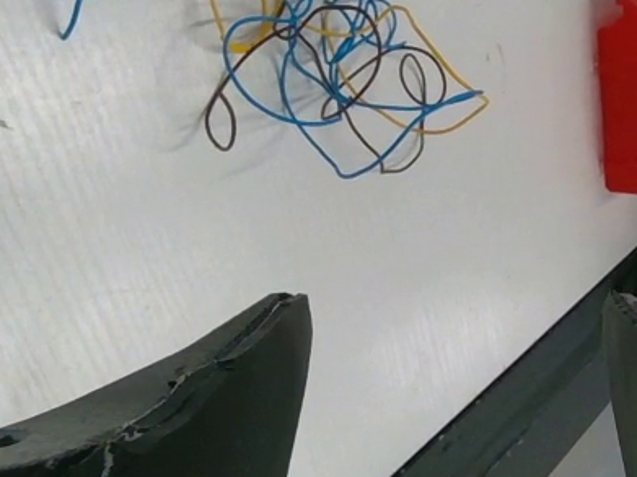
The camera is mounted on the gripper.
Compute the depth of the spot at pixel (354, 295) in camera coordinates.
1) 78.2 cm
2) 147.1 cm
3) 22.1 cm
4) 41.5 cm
4
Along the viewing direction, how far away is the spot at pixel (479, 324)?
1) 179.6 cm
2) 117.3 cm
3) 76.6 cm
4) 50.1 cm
4
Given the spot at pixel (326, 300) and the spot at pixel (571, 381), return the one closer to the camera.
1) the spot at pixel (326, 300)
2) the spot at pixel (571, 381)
1
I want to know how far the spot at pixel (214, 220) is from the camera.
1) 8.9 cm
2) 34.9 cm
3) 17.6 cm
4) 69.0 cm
2
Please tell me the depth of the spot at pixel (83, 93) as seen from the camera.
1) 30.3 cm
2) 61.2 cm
1
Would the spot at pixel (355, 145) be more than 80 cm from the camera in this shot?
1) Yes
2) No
2
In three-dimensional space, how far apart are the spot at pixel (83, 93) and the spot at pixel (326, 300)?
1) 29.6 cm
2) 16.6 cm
2
